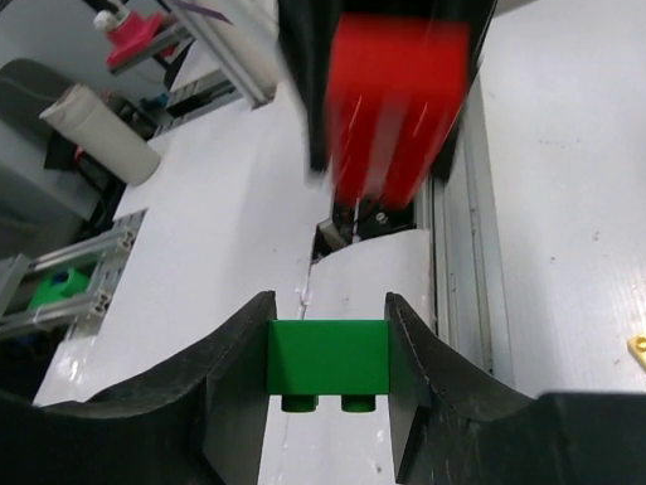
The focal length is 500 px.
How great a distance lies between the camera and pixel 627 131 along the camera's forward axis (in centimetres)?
45.4

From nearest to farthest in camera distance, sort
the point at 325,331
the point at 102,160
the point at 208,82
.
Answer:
the point at 325,331, the point at 102,160, the point at 208,82

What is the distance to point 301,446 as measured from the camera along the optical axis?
456 mm

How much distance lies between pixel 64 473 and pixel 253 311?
0.08 m

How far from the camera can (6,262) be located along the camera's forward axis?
3.072 feet

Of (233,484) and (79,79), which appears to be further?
(79,79)

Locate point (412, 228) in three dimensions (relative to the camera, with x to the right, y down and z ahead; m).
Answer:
(0.096, -0.015, 0.529)

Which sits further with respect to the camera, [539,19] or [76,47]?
[76,47]

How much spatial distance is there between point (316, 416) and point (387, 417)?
76 mm

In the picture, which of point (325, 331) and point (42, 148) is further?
point (42, 148)

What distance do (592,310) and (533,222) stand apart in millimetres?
106

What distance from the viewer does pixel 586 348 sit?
36.9 centimetres

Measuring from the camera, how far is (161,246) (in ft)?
2.57

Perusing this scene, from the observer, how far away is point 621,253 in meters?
0.40

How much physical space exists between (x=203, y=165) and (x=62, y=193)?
208.2cm

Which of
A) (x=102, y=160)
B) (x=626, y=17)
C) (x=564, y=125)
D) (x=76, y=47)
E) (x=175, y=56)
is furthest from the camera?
(x=76, y=47)

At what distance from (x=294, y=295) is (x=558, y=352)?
293 millimetres

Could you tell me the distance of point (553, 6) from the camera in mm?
615

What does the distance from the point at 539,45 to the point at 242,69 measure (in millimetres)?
469

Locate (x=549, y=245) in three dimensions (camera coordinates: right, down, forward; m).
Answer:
(0.204, 0.002, 0.434)

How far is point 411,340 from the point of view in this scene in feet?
0.33

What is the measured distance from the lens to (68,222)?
8.173ft

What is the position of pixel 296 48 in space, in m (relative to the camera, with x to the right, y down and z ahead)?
(-0.010, -0.073, 0.185)
